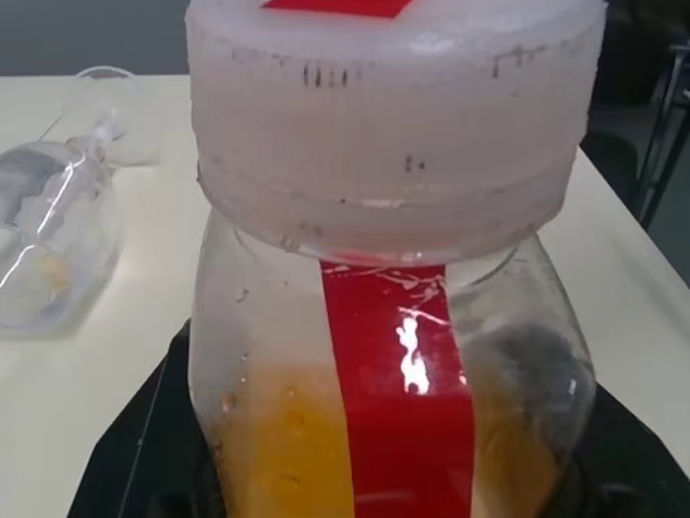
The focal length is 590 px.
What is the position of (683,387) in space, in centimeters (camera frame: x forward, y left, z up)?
(25.9, -14.3, -5.4)

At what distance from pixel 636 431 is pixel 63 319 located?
0.263 meters

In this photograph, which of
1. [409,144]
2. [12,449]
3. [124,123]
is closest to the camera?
[409,144]

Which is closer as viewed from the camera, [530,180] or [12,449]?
[530,180]

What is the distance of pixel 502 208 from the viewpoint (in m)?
0.059

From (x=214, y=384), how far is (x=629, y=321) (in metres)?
0.271

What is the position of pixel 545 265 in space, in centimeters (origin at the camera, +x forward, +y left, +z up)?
(7.2, -2.4, -0.1)

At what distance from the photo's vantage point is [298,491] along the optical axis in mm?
61

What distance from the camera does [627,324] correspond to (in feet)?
0.950

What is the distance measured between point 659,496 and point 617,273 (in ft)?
0.919

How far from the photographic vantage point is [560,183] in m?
0.063

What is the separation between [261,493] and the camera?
0.063 meters

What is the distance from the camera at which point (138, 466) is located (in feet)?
0.197

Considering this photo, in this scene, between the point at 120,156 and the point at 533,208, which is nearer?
the point at 533,208

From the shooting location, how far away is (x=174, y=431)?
2.52 inches

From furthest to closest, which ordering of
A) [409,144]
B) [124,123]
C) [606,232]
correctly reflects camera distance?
[124,123], [606,232], [409,144]

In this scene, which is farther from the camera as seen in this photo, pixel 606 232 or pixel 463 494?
pixel 606 232

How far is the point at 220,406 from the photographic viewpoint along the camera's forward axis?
6.4cm

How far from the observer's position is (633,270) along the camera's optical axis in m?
0.324

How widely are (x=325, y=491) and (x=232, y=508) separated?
0.012 meters

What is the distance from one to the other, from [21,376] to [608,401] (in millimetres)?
243

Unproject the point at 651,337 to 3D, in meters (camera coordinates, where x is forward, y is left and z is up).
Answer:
(0.282, -0.142, -0.036)

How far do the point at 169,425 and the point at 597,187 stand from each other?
1.251ft
